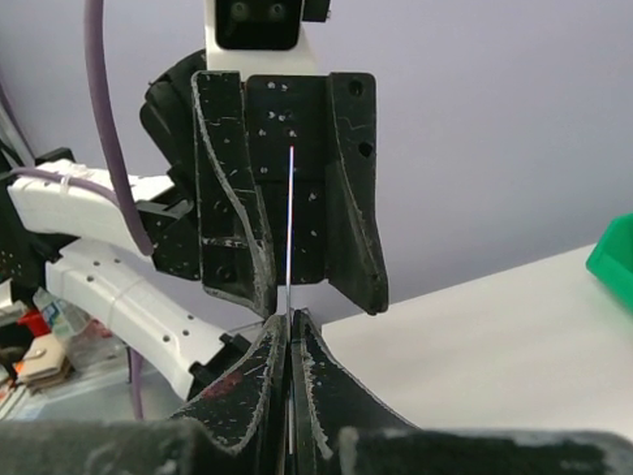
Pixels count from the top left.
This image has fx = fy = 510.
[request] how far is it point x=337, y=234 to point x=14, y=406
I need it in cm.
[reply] The distance is about 87.5 cm.
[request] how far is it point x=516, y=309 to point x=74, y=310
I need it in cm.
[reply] The distance is about 68.9 cm.
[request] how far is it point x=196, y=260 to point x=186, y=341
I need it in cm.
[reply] The distance is about 15.9 cm.
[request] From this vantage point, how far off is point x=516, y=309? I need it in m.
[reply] Point x=516, y=309 sits about 0.646 m away.
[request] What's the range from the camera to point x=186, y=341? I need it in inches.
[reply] Approximately 19.1 in.
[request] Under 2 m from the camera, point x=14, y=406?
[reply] Yes.
